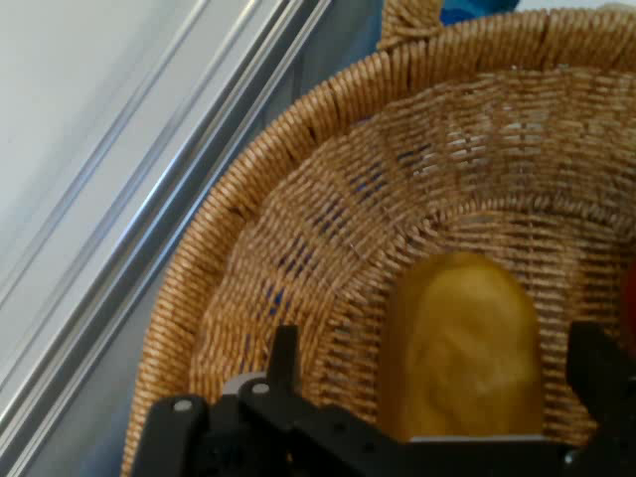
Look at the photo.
- does the point at (212, 207) sit further than 10 cm away from the lens
Yes or no?
- Yes
- distance camera the point at (34, 438)
Measure in centimetres.
- 33.4 cm
- distance from camera to the point at (352, 397) in centimetres?
- 24.9 cm
- Can you tell if the point at (308, 120) is closer to the camera than the point at (189, 100)? Yes or no?
- Yes
- Depth estimate for the point at (430, 340), please. Measure in centimetres.
- 19.8 cm
- For this image, determine the depth of the point at (363, 347). Measure in centimetres.
- 25.2 cm
- Distance, the point at (430, 340) to the point at (34, 438) in centimetres?
- 24.9 cm
